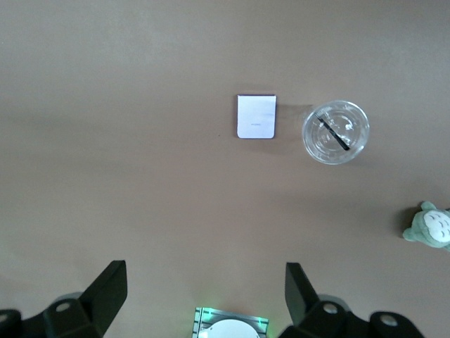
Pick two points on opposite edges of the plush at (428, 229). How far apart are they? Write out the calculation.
True size: about 7.9 cm
Endpoints: (425, 243), (435, 207)
Size in the image = sqrt((435 - 425)^2 + (243 - 207)^2) = 37 px
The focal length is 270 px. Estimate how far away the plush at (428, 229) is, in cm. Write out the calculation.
Distance from the camera = focal length * true size / size in the image = 270 * 7.9 / 37 = 57.6 cm
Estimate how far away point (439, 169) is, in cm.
55.4
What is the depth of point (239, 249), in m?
0.655
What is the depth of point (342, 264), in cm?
64.3
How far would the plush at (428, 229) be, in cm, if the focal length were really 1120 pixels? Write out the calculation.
Distance from the camera = focal length * true size / size in the image = 1120 * 7.9 / 37 = 239.1 cm
